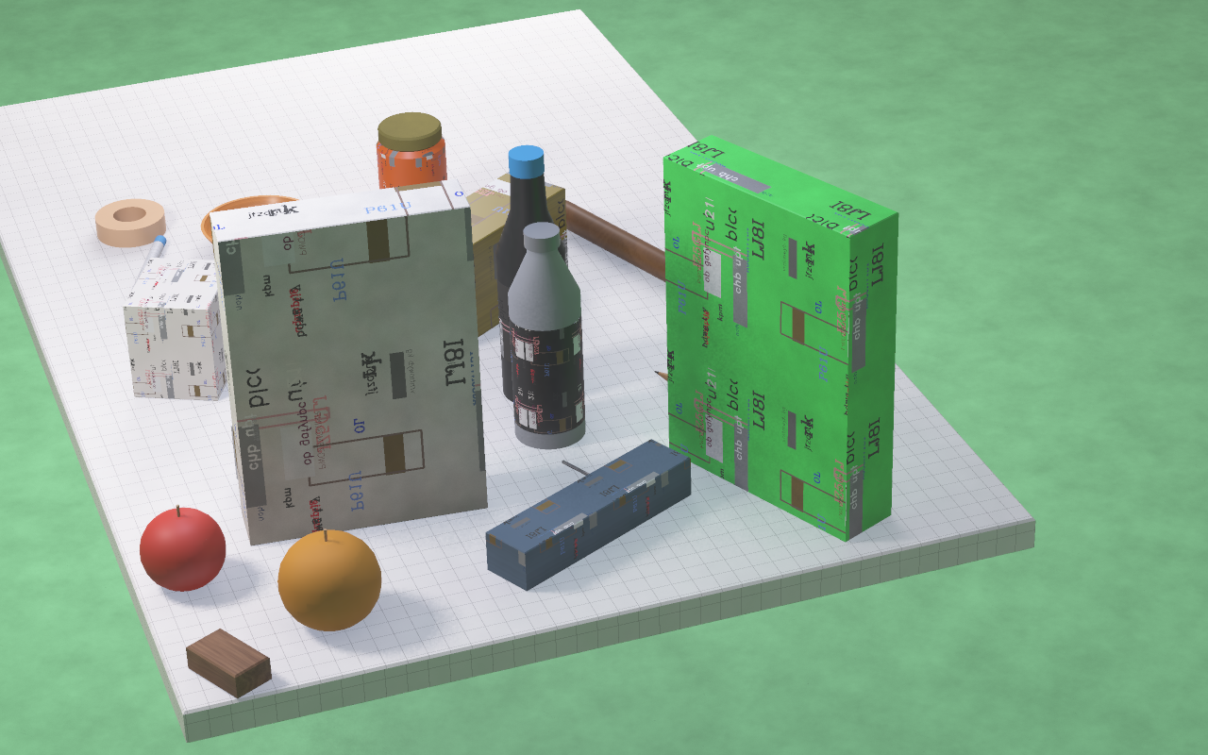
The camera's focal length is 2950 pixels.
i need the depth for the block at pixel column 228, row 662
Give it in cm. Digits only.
222
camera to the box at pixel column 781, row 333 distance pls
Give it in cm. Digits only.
234
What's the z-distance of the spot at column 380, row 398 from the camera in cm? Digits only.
236
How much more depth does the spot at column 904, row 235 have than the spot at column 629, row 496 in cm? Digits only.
176
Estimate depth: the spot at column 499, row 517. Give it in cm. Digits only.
243
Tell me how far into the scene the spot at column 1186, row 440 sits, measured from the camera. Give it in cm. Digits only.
366
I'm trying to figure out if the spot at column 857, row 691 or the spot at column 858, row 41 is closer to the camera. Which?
spot at column 857, row 691
